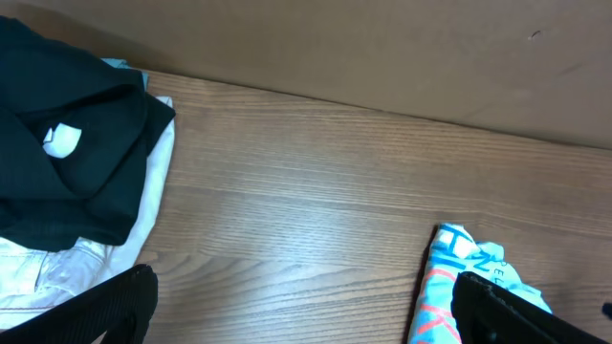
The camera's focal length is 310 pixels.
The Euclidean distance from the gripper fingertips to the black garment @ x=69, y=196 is 270 mm.
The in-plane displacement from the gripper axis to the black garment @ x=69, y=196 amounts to 207 mm left and 64 mm down.
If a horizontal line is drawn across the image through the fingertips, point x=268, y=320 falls below it.
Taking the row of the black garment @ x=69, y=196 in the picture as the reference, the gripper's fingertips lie below it.
